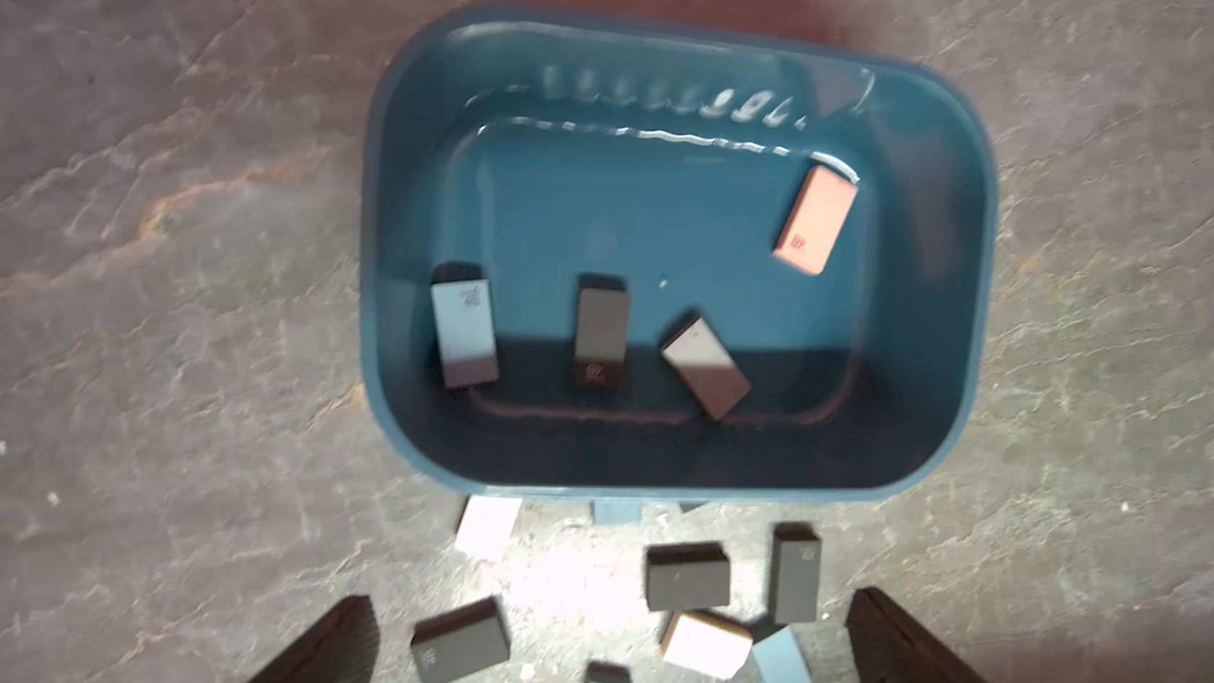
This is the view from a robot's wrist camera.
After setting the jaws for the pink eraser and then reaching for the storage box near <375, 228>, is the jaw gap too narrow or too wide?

too narrow

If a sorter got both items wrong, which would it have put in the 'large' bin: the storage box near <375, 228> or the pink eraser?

the pink eraser

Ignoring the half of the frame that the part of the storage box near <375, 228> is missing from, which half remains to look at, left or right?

left

